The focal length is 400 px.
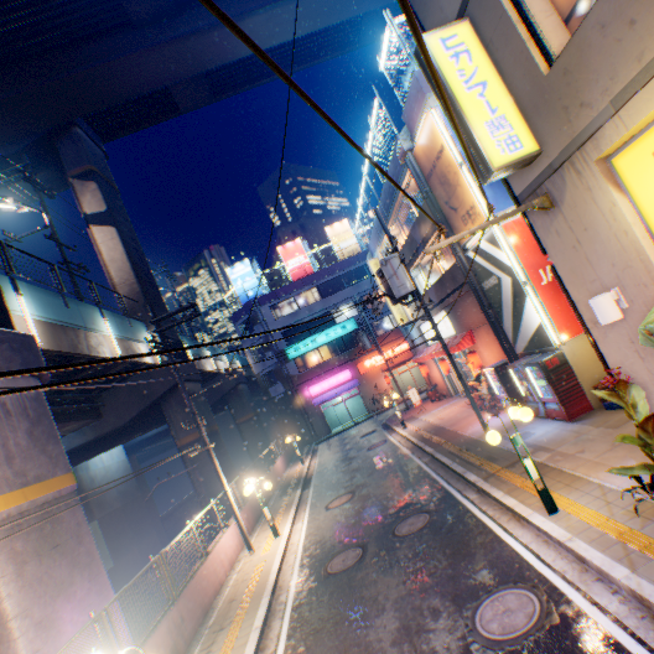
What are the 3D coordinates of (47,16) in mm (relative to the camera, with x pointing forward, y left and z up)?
(19875, 13181, 14753)

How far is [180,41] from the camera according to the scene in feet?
71.8

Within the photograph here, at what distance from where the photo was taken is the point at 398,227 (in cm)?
2260

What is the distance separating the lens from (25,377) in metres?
11.2

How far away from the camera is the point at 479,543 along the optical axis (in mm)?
8302

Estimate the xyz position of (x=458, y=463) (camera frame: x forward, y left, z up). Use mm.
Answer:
(13058, -4484, -4618)

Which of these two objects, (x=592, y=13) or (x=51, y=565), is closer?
(x=592, y=13)

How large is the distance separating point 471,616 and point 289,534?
965cm

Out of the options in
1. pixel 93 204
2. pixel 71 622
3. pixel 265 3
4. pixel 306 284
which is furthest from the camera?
pixel 306 284

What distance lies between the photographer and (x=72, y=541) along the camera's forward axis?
1017 centimetres

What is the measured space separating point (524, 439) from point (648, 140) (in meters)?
10.2

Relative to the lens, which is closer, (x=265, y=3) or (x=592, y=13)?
(x=592, y=13)

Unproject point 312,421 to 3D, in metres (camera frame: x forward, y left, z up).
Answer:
(39.82, 1.27, -9.49)

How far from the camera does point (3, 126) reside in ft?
74.3

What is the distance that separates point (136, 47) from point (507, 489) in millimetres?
26533

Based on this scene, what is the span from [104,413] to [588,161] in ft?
76.8

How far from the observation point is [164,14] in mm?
21507

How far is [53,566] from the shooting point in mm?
9361

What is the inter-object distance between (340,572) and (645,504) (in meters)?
7.12

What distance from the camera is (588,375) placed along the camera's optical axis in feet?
39.3

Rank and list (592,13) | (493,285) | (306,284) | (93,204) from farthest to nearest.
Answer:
(306,284) > (93,204) > (493,285) > (592,13)

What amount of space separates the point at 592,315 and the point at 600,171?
7.84 ft
